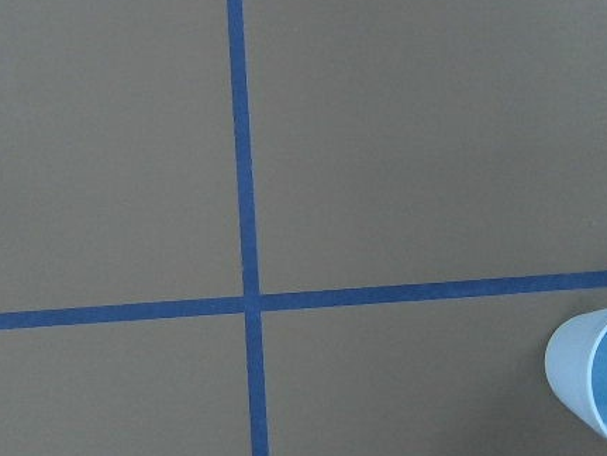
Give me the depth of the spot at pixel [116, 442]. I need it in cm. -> Its depth is about 39.1cm.
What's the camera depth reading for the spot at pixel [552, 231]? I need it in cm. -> About 40.5cm from the camera.
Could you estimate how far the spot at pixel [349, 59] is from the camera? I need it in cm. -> The spot at pixel [349, 59] sits about 41.2cm away.
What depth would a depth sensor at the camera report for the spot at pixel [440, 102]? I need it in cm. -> Maybe 41.1cm.
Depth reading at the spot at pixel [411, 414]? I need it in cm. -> About 39.5cm.
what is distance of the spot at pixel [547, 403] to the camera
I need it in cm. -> 39.8cm from the camera.
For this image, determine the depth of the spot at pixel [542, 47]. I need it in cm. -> Around 41.4cm.
